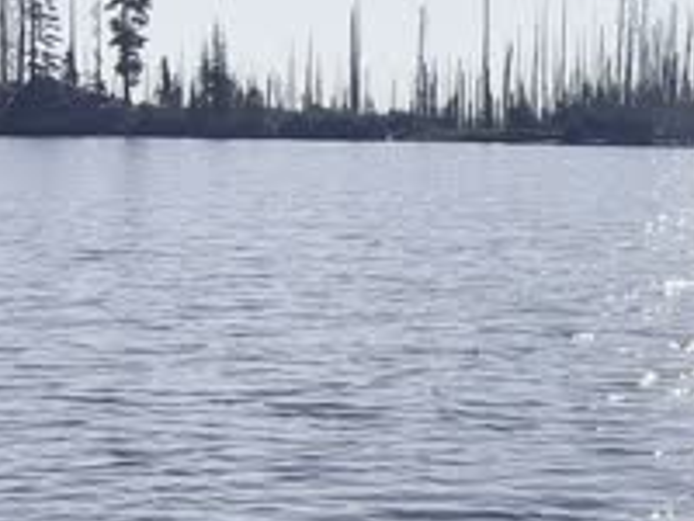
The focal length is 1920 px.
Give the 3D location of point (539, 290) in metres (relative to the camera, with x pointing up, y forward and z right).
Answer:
(-0.55, 36.02, 3.61)

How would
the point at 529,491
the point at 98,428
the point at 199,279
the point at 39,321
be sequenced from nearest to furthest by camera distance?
1. the point at 529,491
2. the point at 98,428
3. the point at 39,321
4. the point at 199,279

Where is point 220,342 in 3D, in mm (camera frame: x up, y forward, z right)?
(-1185, 28136, -1811)

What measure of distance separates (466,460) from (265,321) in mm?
12250

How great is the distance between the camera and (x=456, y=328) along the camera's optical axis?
97.9ft

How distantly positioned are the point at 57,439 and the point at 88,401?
2.60 meters

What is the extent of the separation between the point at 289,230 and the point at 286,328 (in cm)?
2038

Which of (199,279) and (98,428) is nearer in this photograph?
(98,428)

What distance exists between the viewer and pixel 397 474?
18090 mm

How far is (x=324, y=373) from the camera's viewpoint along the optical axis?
25066mm

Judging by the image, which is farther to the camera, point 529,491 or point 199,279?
point 199,279

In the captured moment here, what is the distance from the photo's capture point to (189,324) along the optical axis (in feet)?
99.1

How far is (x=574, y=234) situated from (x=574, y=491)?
3283cm

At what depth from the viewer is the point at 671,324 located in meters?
31.7

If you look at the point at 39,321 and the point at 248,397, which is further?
the point at 39,321

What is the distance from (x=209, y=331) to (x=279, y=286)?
6.90 meters

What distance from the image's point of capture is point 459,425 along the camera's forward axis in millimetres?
20893

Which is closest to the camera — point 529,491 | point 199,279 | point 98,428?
point 529,491

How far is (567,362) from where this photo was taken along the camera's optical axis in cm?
2629

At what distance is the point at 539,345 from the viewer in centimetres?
2804

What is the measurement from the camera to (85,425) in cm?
2100

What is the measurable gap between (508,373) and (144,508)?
934 centimetres

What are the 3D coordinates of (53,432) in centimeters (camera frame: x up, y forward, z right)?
(-180, 2052, -304)
